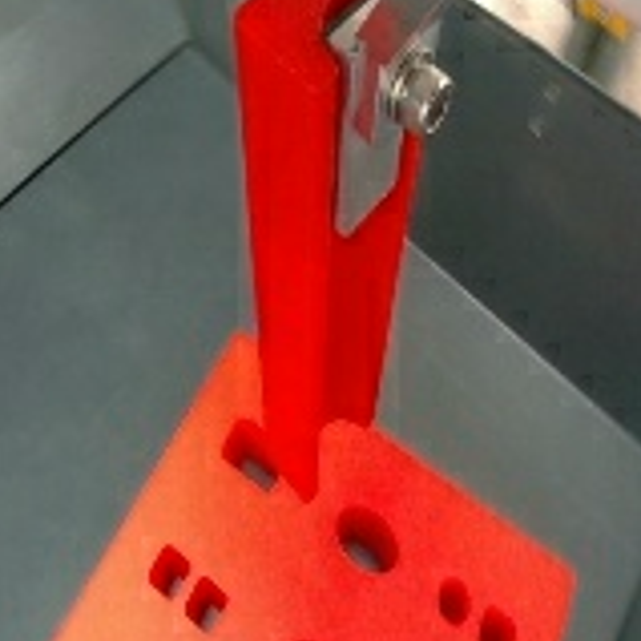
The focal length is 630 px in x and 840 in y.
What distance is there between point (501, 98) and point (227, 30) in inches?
9.94

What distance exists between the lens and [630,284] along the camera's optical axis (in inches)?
16.40

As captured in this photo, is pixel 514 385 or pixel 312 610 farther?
pixel 514 385

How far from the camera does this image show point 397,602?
0.352m

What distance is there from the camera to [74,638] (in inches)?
13.12

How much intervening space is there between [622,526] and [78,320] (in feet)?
1.303

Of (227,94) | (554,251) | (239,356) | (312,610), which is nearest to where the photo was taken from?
(312,610)

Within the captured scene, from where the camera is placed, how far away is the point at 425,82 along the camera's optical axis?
0.123m

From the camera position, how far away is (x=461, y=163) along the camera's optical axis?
0.461 m

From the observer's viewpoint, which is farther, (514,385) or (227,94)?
(227,94)

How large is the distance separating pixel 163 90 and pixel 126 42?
0.045 metres

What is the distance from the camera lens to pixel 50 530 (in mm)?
403

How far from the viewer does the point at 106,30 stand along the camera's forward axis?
54.3cm

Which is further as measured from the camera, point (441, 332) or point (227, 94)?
point (227, 94)

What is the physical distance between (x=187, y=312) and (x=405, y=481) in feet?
0.634

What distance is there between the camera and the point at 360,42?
0.122 meters

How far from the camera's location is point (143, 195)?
0.515m

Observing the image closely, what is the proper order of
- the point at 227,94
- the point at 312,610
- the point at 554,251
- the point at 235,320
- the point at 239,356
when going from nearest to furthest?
the point at 312,610, the point at 239,356, the point at 554,251, the point at 235,320, the point at 227,94

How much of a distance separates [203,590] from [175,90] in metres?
0.350

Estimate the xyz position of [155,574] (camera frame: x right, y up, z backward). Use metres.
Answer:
(-0.094, -0.107, -0.356)

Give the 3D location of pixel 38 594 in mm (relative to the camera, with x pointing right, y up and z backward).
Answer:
(-175, -128, -387)

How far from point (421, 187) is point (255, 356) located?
0.572ft

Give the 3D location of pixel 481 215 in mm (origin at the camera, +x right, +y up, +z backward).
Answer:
(119, 58, -467)
